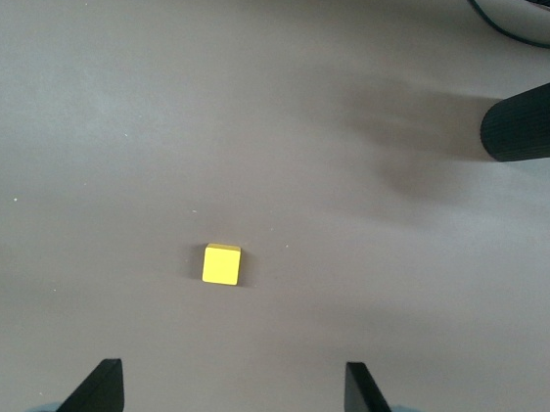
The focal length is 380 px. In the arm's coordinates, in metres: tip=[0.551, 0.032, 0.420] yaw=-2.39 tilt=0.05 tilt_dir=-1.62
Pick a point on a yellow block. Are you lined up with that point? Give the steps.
Yellow block: pixel (222, 258)
Going straight down, the gripper lands at: (242, 250)
Offset right in the image ≈ -0.027 m
Offset up in the image ≈ -0.004 m
Image right, in the arm's axes = (cos(yaw), sin(yaw)) = (cos(-2.39), sin(-2.39)) = (-0.731, -0.683)
Image up, in the arm's axes = (-sin(yaw), cos(yaw)) = (0.683, -0.731)
Move = offset right × image right + offset up × image up = -0.027 × (-0.731, -0.683) + (-0.004) × (0.683, -0.731) = (0.017, 0.021) m
New position = tip + move = (0.551, 0.032) + (0.017, 0.021) = (0.568, 0.053) m
Distance to move = √(0.017² + 0.021²) = 0.027 m
Lined up (within 0.02 m)? 0.027 ≥ 0.02, so no
